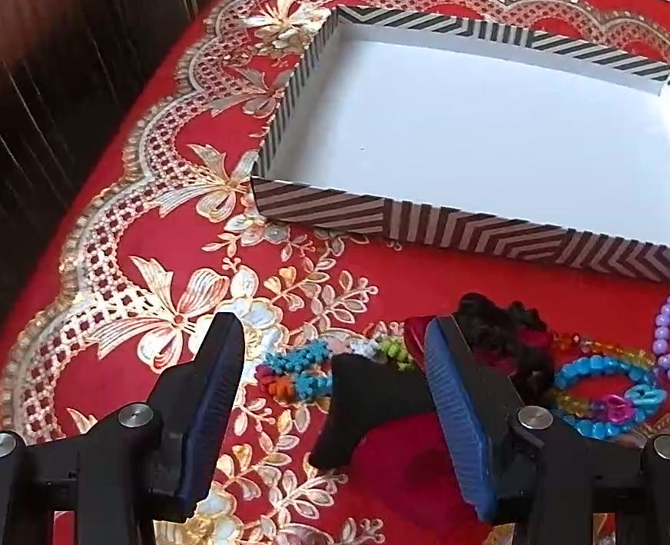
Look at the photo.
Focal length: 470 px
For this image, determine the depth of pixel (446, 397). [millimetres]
Approx. 102 millimetres
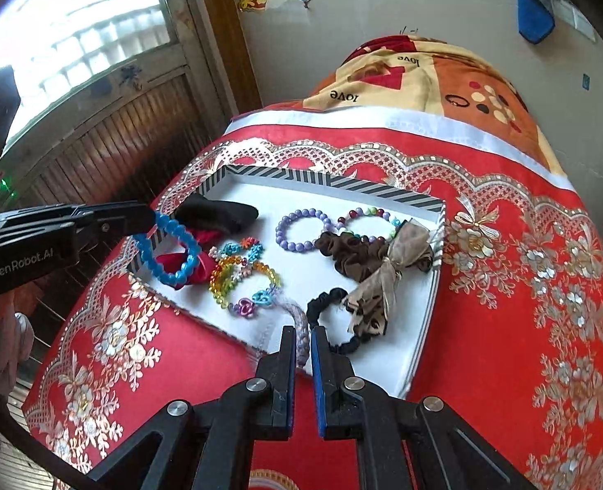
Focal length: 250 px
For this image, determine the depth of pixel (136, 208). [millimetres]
Approx. 131 millimetres
